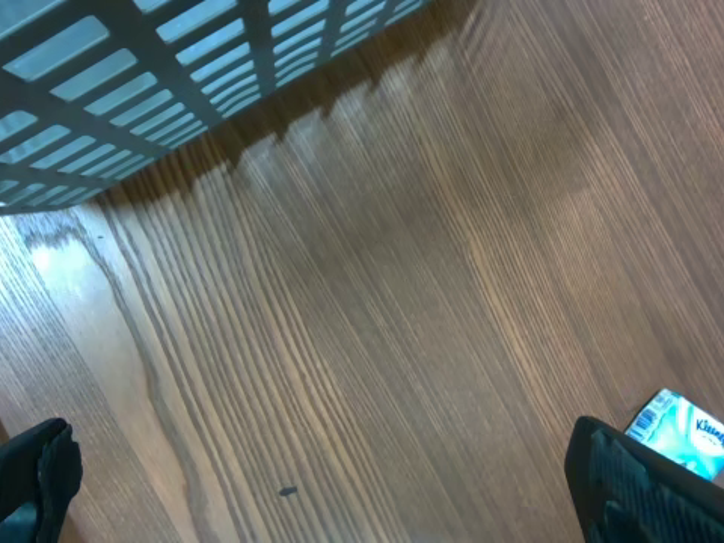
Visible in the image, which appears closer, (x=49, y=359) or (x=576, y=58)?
(x=49, y=359)

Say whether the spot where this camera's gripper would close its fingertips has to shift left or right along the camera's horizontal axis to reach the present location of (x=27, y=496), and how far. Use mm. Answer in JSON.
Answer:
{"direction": "left", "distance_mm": 47}

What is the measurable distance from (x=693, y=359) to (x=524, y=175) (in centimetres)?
18.3

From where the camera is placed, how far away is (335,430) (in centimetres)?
34.7

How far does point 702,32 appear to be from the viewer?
361 millimetres

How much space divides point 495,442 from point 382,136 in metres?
0.232

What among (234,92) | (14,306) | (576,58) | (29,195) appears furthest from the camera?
(576,58)

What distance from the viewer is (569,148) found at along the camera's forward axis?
13.99 inches

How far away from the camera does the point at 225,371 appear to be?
33.8 centimetres

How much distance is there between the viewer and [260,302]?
33.8 cm

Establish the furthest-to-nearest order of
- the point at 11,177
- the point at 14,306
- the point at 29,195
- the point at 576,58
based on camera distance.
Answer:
the point at 576,58 → the point at 14,306 → the point at 29,195 → the point at 11,177

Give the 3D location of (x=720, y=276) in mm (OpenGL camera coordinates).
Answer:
(257, -4, -370)

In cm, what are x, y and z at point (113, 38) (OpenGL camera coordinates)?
(-6.8, 6.4, -12.9)

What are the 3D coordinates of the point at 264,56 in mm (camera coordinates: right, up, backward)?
(-44, 97, -217)

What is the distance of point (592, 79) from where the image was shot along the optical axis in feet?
1.164

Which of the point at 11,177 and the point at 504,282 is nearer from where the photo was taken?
the point at 11,177

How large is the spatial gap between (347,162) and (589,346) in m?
0.217

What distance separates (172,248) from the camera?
33.1 cm

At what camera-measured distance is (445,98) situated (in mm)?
345

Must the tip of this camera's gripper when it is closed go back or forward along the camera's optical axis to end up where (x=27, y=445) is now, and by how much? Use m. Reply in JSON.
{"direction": "back", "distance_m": 0.018}

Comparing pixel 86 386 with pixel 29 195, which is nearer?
pixel 29 195

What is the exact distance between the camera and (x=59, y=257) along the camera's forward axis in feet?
1.061

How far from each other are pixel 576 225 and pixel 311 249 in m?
0.189

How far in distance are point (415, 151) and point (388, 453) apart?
0.702 ft

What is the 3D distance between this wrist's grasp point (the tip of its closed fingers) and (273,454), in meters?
0.272

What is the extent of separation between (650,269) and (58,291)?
0.420 m

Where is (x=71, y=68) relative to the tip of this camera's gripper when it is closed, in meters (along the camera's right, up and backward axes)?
(-0.073, 0.091, -0.036)
